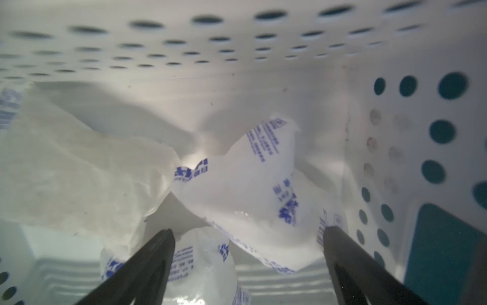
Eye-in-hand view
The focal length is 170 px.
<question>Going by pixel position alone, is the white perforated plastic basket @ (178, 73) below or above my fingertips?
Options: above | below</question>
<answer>above</answer>
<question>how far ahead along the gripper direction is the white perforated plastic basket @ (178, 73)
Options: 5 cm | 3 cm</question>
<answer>5 cm</answer>
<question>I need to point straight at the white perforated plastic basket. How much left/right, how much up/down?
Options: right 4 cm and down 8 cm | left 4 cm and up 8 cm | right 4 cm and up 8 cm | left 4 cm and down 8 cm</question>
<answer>left 4 cm and up 8 cm</answer>
